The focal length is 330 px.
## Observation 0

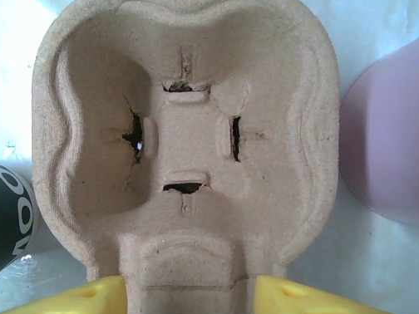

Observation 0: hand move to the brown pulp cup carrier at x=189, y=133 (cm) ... 0.0 to the left, 2.2 up, 7.4 forward
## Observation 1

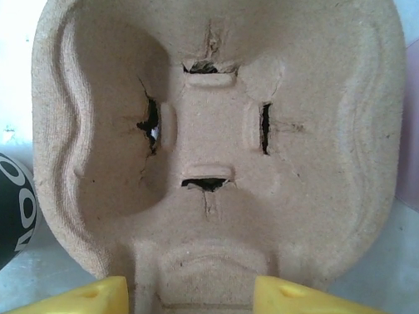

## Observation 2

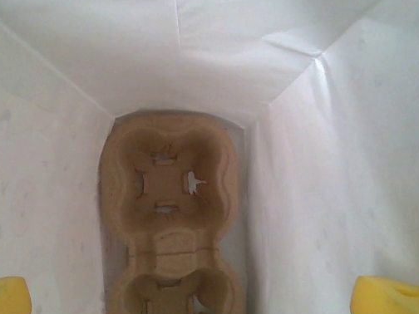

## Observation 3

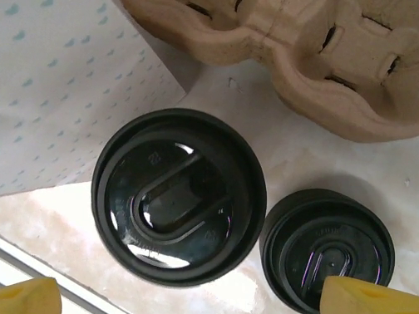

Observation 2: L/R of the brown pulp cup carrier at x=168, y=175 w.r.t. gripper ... left
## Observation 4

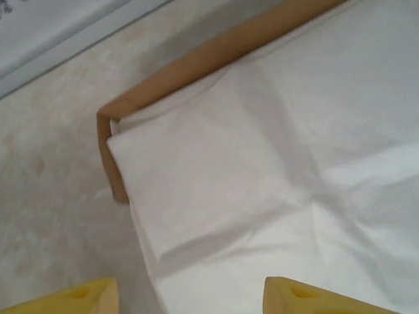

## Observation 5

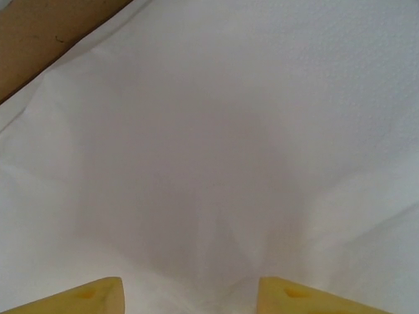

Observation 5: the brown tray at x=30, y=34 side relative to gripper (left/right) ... left
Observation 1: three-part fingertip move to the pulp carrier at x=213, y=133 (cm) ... 1.0 to the right, 2.8 up, 5.6 forward
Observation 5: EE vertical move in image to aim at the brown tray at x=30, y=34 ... up
